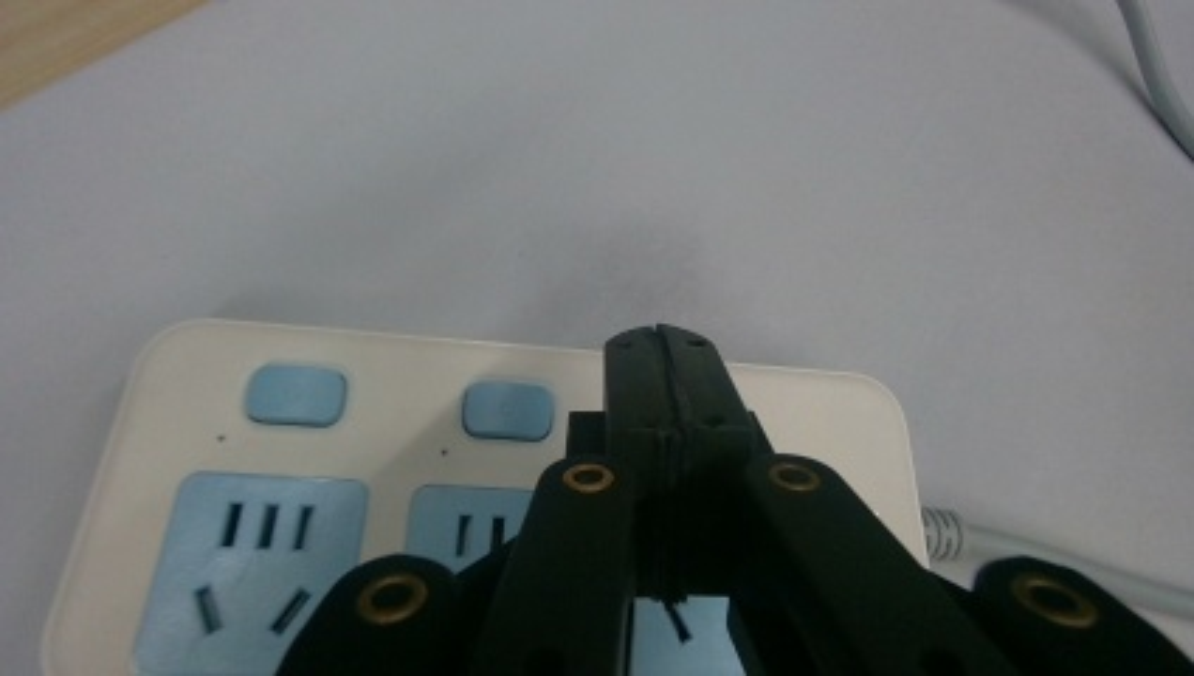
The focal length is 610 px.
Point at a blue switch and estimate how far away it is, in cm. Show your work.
Pixel: (508, 409)
Edges: (463, 409), (553, 409)
Span in the image = 553 - 463 = 90 px
Physical span ≈ 1.8 cm
Distance from the camera = focal length * physical span / span in the image = 610 * 1.8 / 90 = 12.2 cm
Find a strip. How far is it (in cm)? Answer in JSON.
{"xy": [170, 409], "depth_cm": 11.7}
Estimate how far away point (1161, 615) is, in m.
0.165
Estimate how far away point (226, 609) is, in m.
0.107
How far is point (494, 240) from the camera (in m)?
0.176
